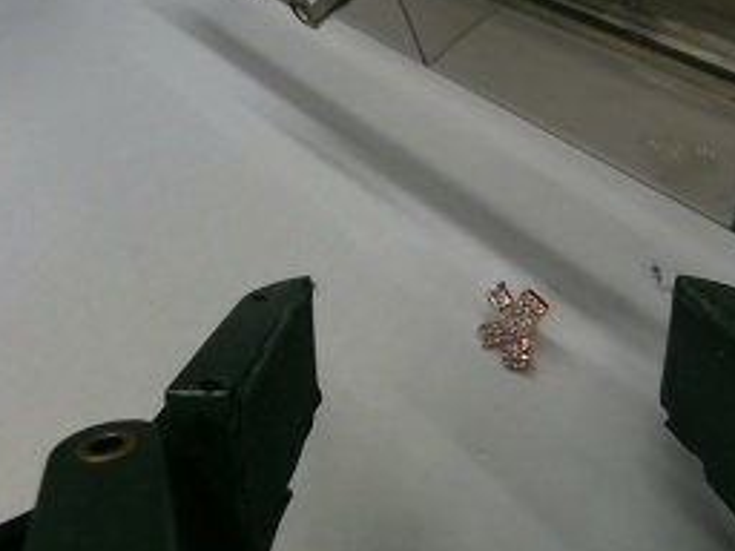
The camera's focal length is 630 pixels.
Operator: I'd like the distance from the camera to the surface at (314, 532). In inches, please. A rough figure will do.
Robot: 5 in
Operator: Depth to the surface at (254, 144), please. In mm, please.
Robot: 193 mm
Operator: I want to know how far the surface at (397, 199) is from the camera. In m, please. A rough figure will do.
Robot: 0.16 m
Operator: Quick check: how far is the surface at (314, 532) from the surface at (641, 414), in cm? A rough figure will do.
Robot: 7 cm
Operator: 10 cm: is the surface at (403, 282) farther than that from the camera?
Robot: Yes
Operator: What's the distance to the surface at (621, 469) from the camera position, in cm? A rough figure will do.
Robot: 11 cm
